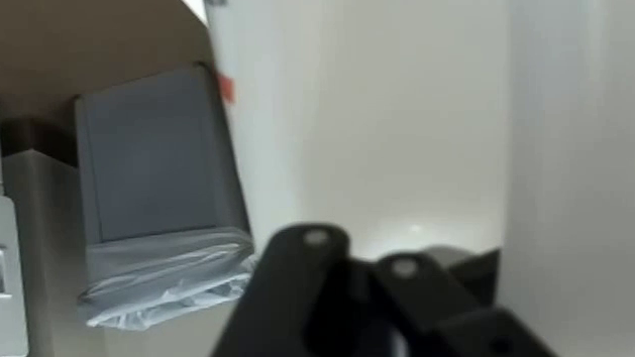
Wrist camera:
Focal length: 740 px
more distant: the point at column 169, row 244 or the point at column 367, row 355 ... the point at column 169, row 244
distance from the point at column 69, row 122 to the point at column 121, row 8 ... 0.67 metres
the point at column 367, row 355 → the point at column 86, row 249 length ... 2.58 metres
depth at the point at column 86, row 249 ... 2.57 metres
